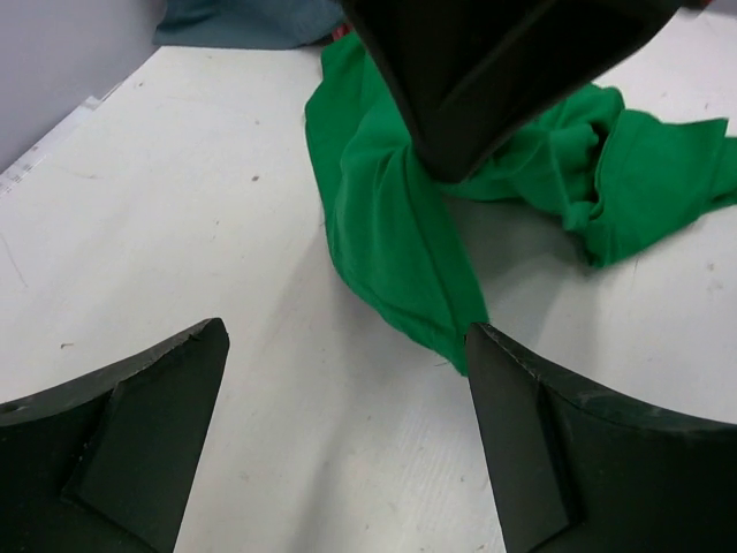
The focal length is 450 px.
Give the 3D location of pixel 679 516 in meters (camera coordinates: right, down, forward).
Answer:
(0.039, 0.029, 0.055)

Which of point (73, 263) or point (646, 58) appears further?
point (646, 58)

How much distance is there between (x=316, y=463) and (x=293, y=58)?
42.2 cm

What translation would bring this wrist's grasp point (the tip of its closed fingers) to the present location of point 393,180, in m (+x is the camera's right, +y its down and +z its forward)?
(0.017, -0.052, 0.009)

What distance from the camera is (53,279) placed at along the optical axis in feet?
1.238

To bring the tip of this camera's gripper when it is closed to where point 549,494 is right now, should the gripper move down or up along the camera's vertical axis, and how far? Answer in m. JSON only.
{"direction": "down", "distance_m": 0.023}

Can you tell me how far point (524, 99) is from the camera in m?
0.122

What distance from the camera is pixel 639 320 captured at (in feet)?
1.050

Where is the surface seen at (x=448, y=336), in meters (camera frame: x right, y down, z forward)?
(0.038, 0.024, 0.194)

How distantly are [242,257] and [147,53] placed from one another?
13.95 inches

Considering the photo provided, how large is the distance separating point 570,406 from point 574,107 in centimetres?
35.1

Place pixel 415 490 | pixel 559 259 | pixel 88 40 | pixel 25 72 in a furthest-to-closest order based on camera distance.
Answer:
pixel 88 40
pixel 25 72
pixel 559 259
pixel 415 490

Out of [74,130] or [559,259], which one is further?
[74,130]

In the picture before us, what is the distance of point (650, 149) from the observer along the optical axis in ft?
1.165

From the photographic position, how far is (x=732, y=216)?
0.357 m

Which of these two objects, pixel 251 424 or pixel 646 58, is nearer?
pixel 251 424

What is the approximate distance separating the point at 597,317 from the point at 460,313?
194mm

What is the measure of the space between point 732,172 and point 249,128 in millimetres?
417

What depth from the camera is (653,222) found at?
0.334m

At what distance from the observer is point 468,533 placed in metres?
0.264

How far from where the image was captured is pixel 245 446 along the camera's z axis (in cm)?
29.8

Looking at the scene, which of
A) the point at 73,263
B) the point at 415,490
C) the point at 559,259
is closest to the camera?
the point at 415,490

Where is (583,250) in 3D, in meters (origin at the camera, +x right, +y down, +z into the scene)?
(0.173, -0.023, 0.348)

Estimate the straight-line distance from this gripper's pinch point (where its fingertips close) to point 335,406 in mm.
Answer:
172

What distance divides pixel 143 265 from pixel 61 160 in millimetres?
175

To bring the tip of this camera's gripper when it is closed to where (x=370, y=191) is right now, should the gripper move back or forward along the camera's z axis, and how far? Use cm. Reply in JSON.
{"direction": "forward", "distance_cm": 3.1}

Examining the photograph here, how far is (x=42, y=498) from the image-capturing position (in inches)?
2.63
